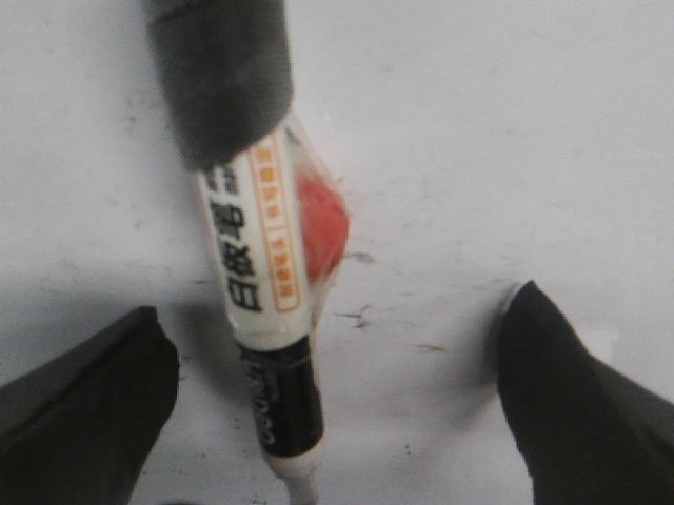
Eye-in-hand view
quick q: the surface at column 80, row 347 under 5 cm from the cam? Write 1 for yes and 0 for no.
0
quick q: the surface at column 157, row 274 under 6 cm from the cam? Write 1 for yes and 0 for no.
0
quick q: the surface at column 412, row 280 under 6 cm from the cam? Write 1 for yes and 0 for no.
0
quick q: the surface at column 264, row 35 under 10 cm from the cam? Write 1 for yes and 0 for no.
1
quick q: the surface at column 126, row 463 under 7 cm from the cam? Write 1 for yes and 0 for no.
0
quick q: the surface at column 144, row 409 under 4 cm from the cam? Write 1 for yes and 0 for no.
0
